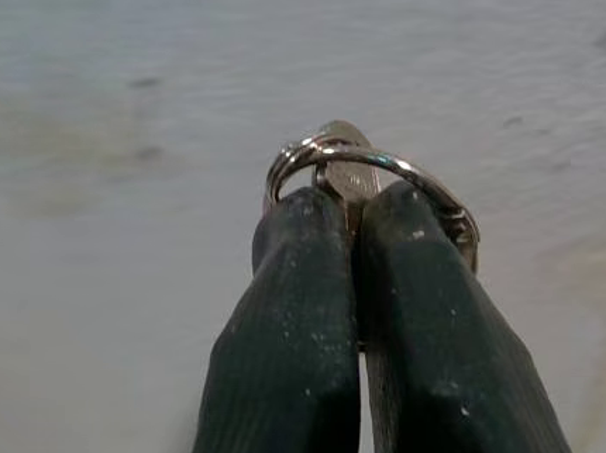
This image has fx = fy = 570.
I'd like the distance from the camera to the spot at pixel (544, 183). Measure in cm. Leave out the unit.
19.4
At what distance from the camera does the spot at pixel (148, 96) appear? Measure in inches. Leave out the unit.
8.3
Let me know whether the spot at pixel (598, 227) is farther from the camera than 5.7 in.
Yes
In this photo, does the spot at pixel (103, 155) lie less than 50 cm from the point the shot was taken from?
Yes
